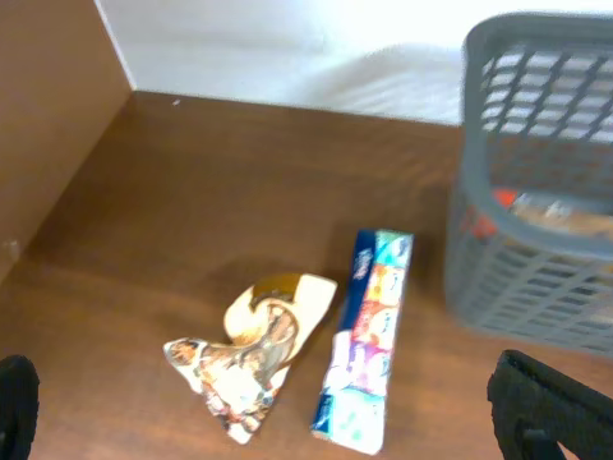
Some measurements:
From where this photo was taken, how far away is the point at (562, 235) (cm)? Approximately 29.6 cm.
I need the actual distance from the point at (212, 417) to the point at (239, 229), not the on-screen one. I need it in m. About 0.275 m.
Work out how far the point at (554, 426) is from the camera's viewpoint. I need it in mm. 78 mm, roughly.
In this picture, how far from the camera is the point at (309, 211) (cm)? I'd estimate 66.2 cm.
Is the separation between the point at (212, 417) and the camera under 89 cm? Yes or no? yes
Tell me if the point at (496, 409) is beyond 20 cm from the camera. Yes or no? no
